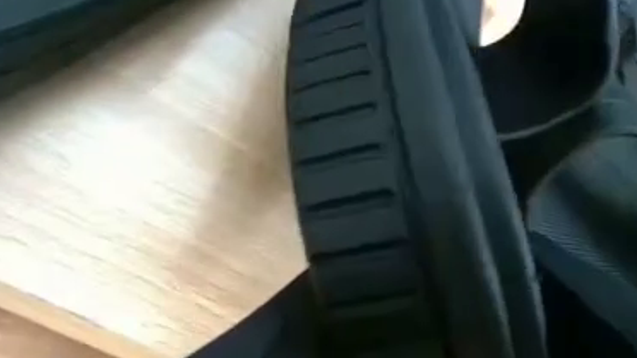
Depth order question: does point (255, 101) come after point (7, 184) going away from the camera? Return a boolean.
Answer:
True
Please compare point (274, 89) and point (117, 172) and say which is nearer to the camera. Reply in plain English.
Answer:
Between point (274, 89) and point (117, 172), the one that comes first in depth is point (117, 172).
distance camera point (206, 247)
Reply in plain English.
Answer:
From the viewpoint of this photo, point (206, 247) is 6.3 inches away.
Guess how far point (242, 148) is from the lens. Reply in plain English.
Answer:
Along the camera's viewing axis, point (242, 148) is 7.2 inches out.
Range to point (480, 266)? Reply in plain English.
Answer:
In camera coordinates, point (480, 266) has a depth of 2.5 inches.
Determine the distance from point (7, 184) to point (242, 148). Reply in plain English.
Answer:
The vector from point (7, 184) to point (242, 148) has a length of 2.5 inches.
